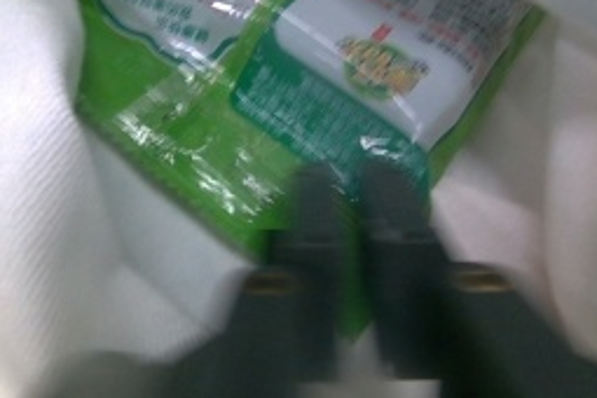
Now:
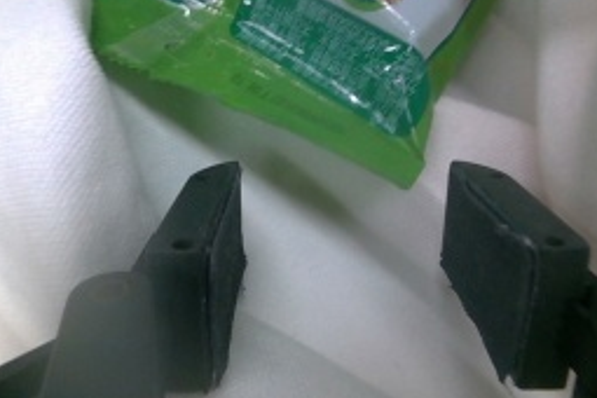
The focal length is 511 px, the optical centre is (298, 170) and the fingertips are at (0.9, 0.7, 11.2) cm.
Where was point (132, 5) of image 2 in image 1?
[127, 59]
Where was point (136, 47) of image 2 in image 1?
[130, 107]
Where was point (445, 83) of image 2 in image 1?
[445, 167]
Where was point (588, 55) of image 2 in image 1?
out of view
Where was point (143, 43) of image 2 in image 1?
[137, 103]
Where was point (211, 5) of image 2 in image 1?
[211, 71]
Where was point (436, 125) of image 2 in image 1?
[434, 211]
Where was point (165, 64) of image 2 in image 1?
[158, 128]
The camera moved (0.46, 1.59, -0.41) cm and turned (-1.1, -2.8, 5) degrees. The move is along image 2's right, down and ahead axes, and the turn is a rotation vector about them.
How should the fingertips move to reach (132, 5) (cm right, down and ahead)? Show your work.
Match in image 1: (127, 59)
Lens distortion: small
Without the rotation = (127, 59) rotated by (1.1, 2.8, -5) degrees = (144, 65)
Disparity in y = 65 − 5 = 60 px
Pixels from centre = 65 − 170 = -105 px
Depth = (focal length × move down − pixels from centre × move ahead) / disparity = (511 × 1.59 − (-105) × (-0.41)) / 60 = (812.49 − 43.05) / 60 = 769.44 / 60 = 12.8 cm
Right of the camera = (x − centre x) × depth / focal length = (132 − 298) × 12.8 / 511 = -4.2 cm
Down from the camera = (y − centre y) × depth / focal length = (5 − 170) × 12.8 / 511 = -4.1 cm
Offset = (right, down, depth) − fingertips = (-4.2, -4.1, 12.8) − (0.9, 0.7, 11.2) = (-5.1, -4.8, 1.6) cm
Would the fingertips close on that exact spot? no
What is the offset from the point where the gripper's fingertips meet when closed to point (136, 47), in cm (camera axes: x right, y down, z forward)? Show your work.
Match in image 1: (130, 107)
Lens distortion: small
Without the rotation = (130, 107) rotated by (1.1, 2.8, -5) degrees = (152, 112)
Disparity in y = 112 − 47 = 65 px
Pixels from centre = 112 − 170 = -58 px
Depth = (focal length × move down − pixels from centre × move ahead) / disparity = (511 × 1.59 − (-58) × (-0.41)) / 65 = (812.49 − 23.78) / 65 = 788.71 / 65 = 12.1 cm
Right of the camera = (x − centre x) × depth / focal length = (136 − 298) × 12.1 / 511 = -3.8 cm
Down from the camera = (y − centre y) × depth / focal length = (47 − 170) × 12.1 / 511 = -2.9 cm
Offset = (right, down, depth) − fingertips = (-3.8, -2.9, 12.1) − (0.9, 0.7, 11.2) = (-4.7, -3.6, 0.9) cm
Would the fingertips close on that exact spot? no
